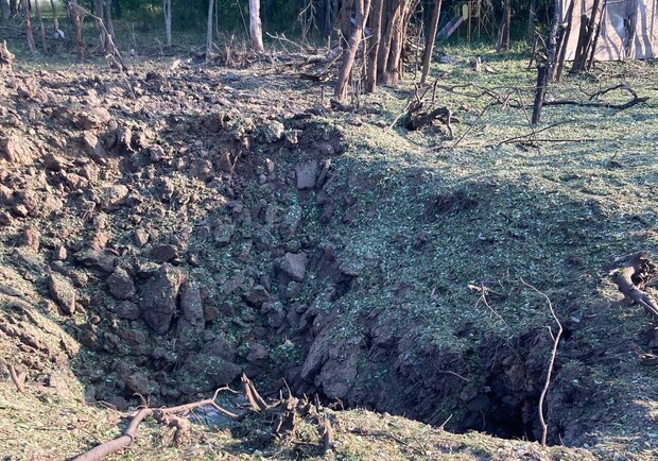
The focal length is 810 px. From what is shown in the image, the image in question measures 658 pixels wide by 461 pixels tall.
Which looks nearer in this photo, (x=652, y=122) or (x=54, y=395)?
(x=54, y=395)

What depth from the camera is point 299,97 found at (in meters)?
9.84

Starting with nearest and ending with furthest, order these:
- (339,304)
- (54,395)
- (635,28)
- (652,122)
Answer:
(54,395) < (339,304) < (652,122) < (635,28)

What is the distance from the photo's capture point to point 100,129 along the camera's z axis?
774cm

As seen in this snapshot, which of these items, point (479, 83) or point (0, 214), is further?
point (479, 83)

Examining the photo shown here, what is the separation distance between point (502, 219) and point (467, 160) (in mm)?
1430

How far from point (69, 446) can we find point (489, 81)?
965 centimetres

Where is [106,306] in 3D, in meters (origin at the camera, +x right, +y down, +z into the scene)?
(-1.80, 0.61, 6.55)

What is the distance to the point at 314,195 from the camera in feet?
26.0

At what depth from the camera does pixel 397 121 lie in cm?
912

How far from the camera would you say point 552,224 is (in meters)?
6.29

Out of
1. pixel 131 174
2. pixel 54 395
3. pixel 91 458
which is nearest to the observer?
pixel 91 458

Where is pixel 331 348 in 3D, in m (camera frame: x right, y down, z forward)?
(0.02, 0.87, 5.98)

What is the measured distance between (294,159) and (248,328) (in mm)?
2112

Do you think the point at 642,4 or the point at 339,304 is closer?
the point at 339,304

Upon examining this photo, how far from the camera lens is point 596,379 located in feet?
15.6

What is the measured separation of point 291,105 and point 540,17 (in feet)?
28.4

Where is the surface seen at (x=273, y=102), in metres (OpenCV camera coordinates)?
(-0.64, -1.47, 9.29)

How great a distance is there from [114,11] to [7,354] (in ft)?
41.9

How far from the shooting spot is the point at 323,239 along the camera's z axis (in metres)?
7.41

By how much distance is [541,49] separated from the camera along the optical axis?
1381cm

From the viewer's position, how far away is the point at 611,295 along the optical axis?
5.35 metres

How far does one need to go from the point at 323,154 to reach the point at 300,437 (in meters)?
4.36
